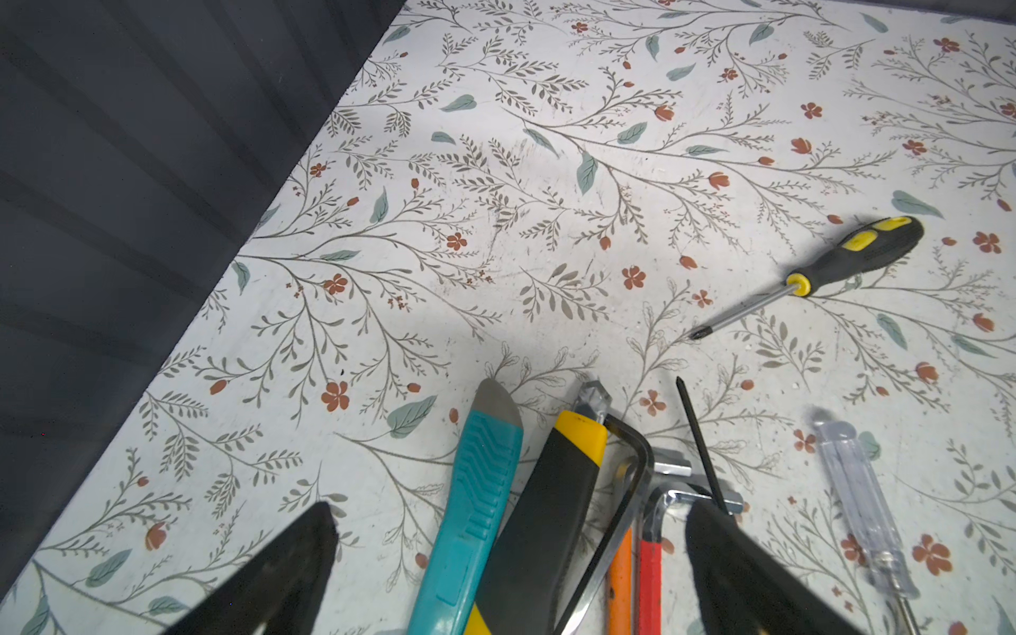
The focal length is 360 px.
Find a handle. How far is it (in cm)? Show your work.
Position in the image: (531, 554)
Opposite edges: (508, 520), (577, 540)
Span in pixels = √((577 − 508)² + (540 − 520)²) = 72 px
Real span ≈ 3.5 cm
Depth = focal length × real span ÷ span in pixels = 360 × 3.5 ÷ 72 = 17.5 cm
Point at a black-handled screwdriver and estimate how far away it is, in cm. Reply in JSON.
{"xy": [883, 241], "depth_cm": 21.9}
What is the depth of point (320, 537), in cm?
8.8
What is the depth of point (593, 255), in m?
0.25
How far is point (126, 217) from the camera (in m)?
0.24
